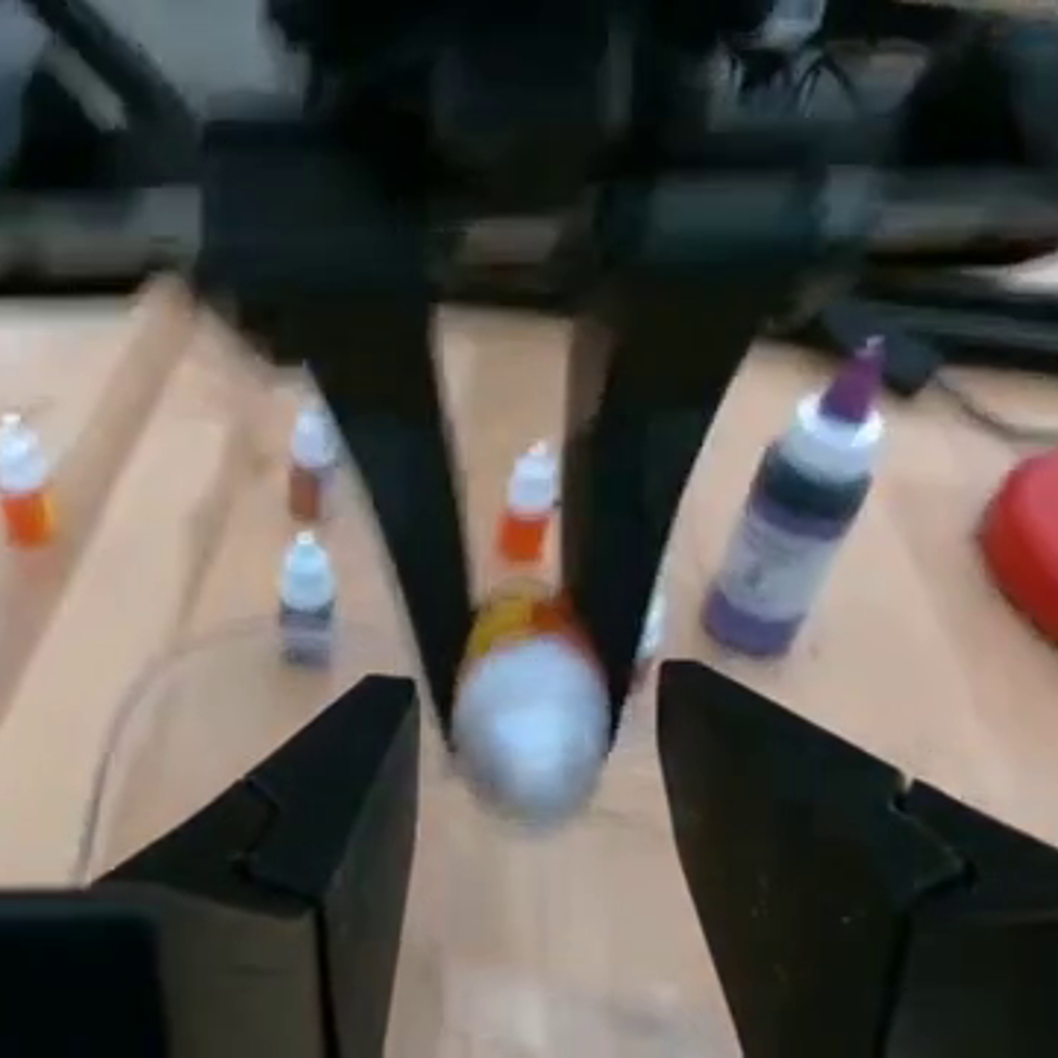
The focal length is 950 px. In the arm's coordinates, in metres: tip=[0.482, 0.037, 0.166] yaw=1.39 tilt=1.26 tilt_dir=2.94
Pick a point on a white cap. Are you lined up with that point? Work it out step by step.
White cap: at (527, 721)
Going straight down, the gripper lands at: (534, 724)
Gap right in the image ≈ -0.001 m
Gap up in the image ≈ 0.001 m
Image right, in the arm's axes = (cos(yaw), sin(yaw)) = (cos(1.39), sin(1.39)) = (0.180, 0.984)
Image up, in the arm's axes = (-sin(yaw), cos(yaw)) = (-0.984, 0.180)
Move = gap right × image right + gap up × image up = -0.001 × (0.180, 0.984) + 0.001 × (-0.984, 0.180) = (-0.001, -0.001) m
Goal = tip + move = (0.482, 0.037) + (-0.001, -0.001) = (0.481, 0.036) m
Length of the move = √((-0.001)² + (-0.001)²) = 0.001 m
Lined up (within 0.02 m)? 0.001 < 0.02, so yes
